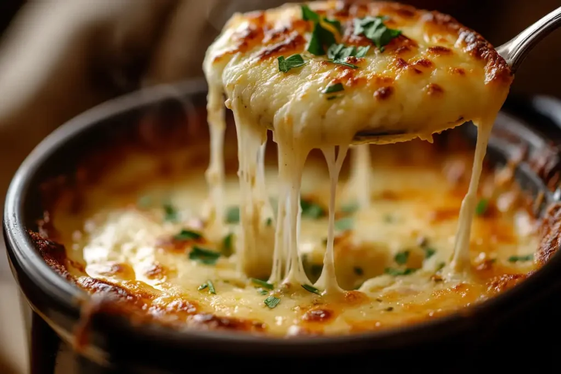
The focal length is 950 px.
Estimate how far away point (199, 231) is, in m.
0.258
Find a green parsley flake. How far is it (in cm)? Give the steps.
Pixel: (376, 30)
Endpoints: (354, 21), (393, 39)
Span in the image = sqrt((393 - 354)^2 + (39 - 21)^2) = 43 px
Real span: about 1.0 cm
Distance from the camera = focal length * real span / span in the image = 950 * 1.0 / 43 = 22.1 cm
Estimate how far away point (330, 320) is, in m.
0.207
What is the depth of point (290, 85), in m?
0.209
